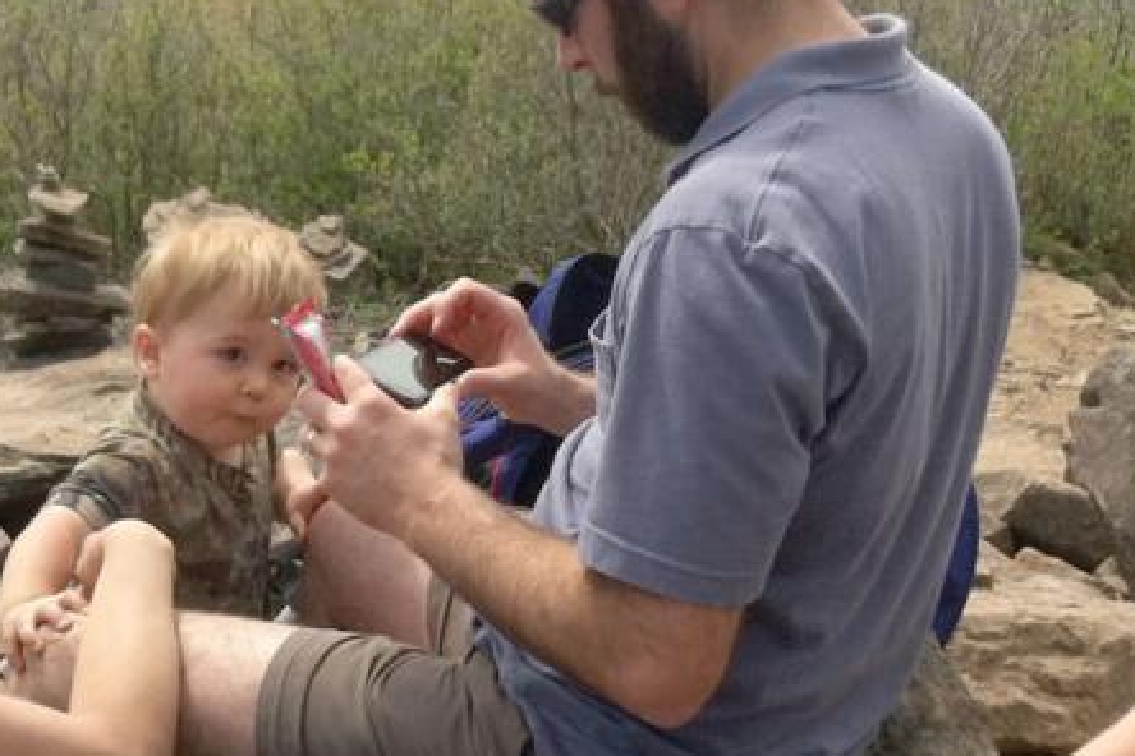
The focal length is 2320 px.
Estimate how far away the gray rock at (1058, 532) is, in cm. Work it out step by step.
Edges: (997, 539), (1117, 539)
True span ≈ 28.2 cm
Span in pixels = 1117 − 997 = 120 px
Distance from the camera = focal length × true span / span in pixels = 2320 × 28.2 / 120 = 545.2 cm
